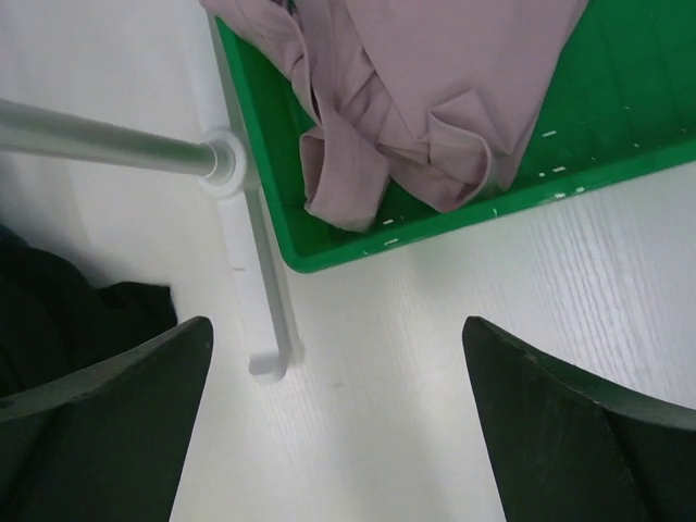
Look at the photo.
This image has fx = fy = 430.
Which object, point (x=218, y=472) or point (x=514, y=59), has more distance to the camera? Answer: Point (x=218, y=472).
Which object, point (x=643, y=323) or point (x=616, y=444), has more distance to the camera? Answer: Point (x=643, y=323).
Which object, point (x=695, y=140) or point (x=178, y=494), has more distance to the camera? Answer: Point (x=178, y=494).
How far is point (x=445, y=404) from where the picture was taken? Answer: 334 millimetres.
